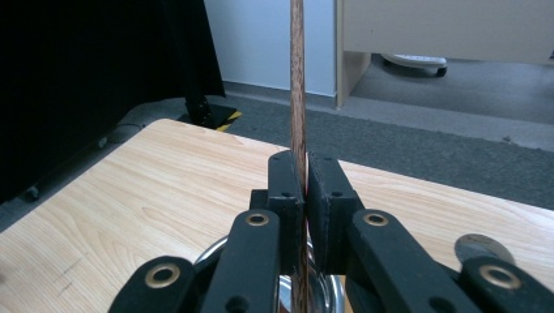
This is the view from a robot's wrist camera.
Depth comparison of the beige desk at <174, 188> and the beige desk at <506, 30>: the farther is the beige desk at <506, 30>.
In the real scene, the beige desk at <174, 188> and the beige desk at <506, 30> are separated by 127.2 cm, point to point.
